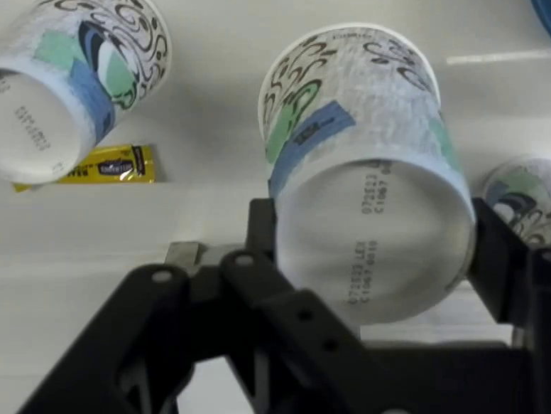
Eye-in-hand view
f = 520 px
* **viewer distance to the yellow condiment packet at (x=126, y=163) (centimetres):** 36.8
